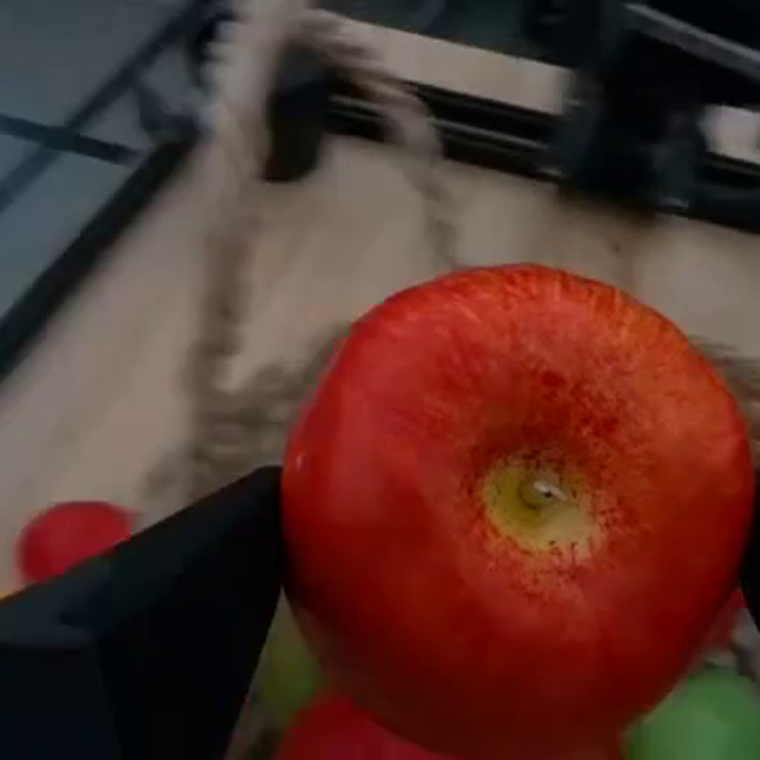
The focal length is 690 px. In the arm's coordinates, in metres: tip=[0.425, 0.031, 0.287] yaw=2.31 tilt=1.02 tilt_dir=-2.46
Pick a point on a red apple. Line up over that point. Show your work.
Red apple: at (520, 507)
Going straight down, the gripper lands at: (520, 504)
Gap right in the image ≈ -0.002 m
Gap up in the image ≈ -0.009 m
Image right, in the arm's axes = (cos(yaw), sin(yaw)) = (cos(2.31), sin(2.31)) = (-0.674, 0.739)
Image up, in the arm's axes = (-sin(yaw), cos(yaw)) = (-0.739, -0.674)
Move = gap right × image right + gap up × image up = -0.002 × (-0.674, 0.739) + (-0.009) × (-0.739, -0.674) = (0.008, 0.005) m
Goal = tip + move = (0.425, 0.031) + (0.008, 0.005) = (0.433, 0.036) m
Distance to move = √(0.008² + 0.005²) = 0.009 m
Already lined up (within 0.02 m)? 0.009 < 0.02, so yes
